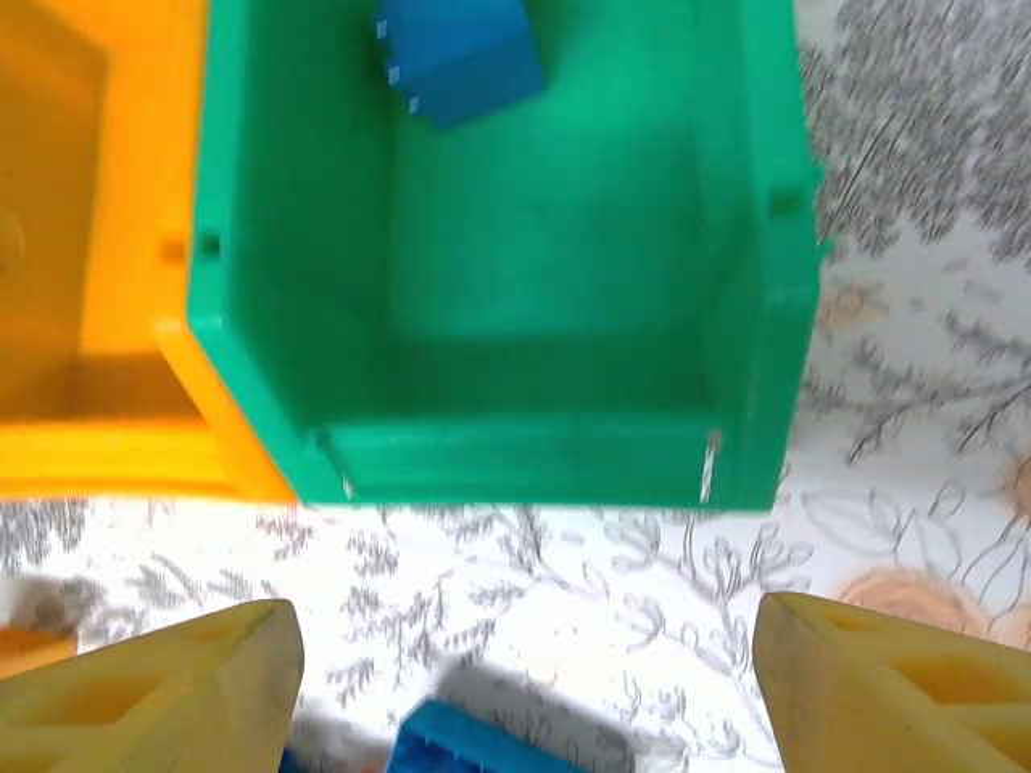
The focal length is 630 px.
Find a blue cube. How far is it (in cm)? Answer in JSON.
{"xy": [463, 60], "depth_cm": 17.5}
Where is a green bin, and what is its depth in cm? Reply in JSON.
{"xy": [550, 298], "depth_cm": 19.1}
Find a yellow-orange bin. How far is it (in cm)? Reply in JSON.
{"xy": [87, 76], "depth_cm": 23.3}
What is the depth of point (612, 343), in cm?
18.5
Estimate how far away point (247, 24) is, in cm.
13.4
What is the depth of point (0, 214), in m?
0.20
